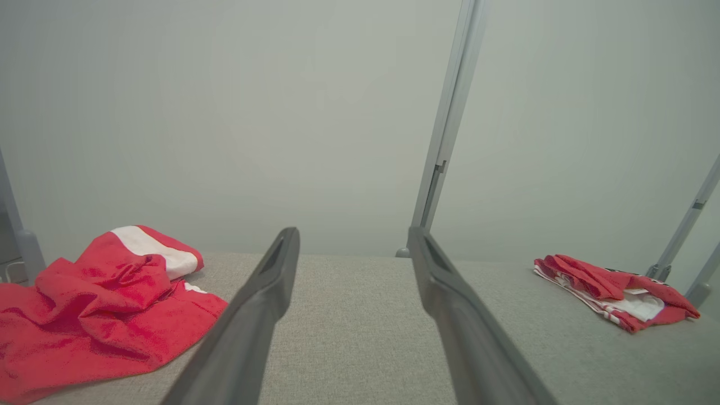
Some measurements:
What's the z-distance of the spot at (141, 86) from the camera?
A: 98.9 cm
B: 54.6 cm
B

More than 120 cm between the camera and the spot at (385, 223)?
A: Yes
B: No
B

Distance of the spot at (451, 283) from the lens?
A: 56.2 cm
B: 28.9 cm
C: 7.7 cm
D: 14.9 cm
C

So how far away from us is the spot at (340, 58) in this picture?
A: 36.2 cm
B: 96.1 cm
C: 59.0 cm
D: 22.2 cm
C

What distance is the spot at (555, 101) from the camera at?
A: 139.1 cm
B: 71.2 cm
B

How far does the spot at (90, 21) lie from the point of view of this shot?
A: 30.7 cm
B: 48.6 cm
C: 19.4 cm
B

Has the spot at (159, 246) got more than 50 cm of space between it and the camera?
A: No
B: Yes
A

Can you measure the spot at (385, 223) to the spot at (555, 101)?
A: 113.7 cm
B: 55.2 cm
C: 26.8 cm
B

